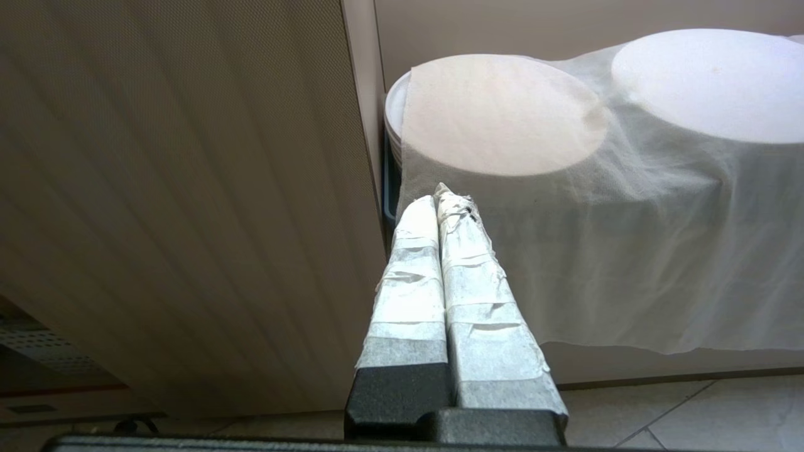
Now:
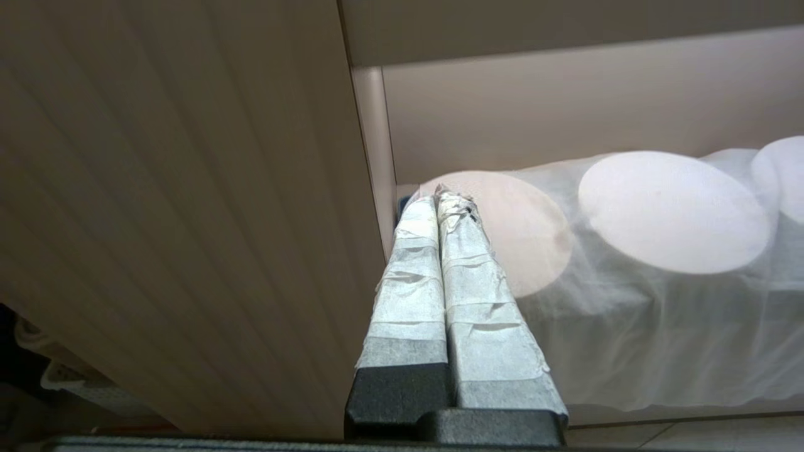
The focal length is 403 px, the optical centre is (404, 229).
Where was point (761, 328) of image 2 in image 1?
out of view
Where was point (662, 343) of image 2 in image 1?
[726, 248]
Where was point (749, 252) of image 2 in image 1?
out of view
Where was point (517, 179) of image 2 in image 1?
[533, 62]
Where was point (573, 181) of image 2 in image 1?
[604, 61]
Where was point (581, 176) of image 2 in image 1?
[614, 54]
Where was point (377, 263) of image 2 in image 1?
[342, 75]
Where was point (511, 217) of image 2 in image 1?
[528, 96]
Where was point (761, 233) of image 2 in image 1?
out of view
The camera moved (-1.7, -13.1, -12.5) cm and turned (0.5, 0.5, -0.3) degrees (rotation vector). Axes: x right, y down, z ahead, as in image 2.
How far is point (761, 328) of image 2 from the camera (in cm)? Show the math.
Same point in image 1: out of view, so can't triangulate
Estimated depth: about 53.9 cm
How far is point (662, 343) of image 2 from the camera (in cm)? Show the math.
Same point in image 1: (726, 248)
Lens distortion: small
Without the rotation = (726, 248) rotated by (-0.5, -0.5, 0.3) degrees = (720, 253)
Disparity in y = 253 - 343 = -90 px
Pixels from centre = 253 - 229 = 24 px
Depth = (focal length * move down - pixels from centre * move ahead) / disparity = (403 * (-13.1) - 24 * (-12.5)) / (-90) = (-5279.3 - (-300)) / (-90) = -4979.3 / (-90) = 55.3 cm
